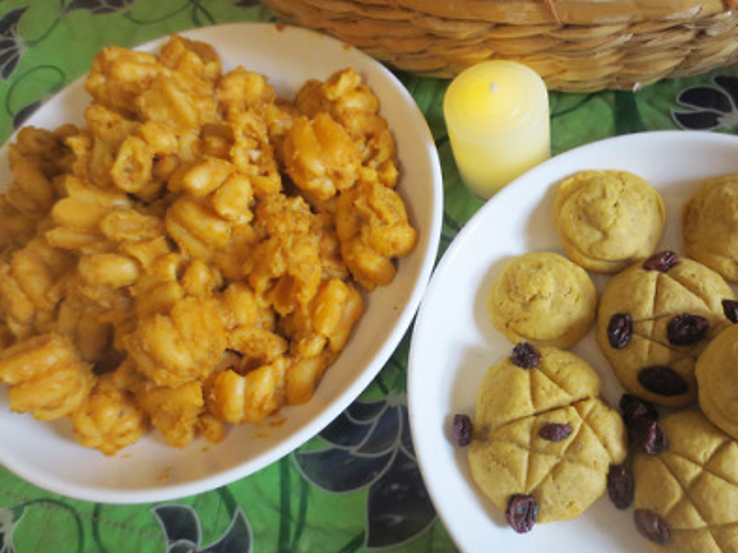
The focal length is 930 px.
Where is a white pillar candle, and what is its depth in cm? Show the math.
Pixel: (497, 124)
Edges: (487, 197), (504, 60)
Span in the image = sqrt((504 - 487)**2 + (197 - 60)**2) = 138 px
Real span ~ 5.8 cm
Depth = focal length * real span / span in the image = 930 * 5.8 / 138 = 39.1 cm
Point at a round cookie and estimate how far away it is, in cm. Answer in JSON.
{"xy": [712, 501], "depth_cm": 33.6}
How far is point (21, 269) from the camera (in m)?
0.395
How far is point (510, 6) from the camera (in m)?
0.378
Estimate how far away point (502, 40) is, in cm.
39.9
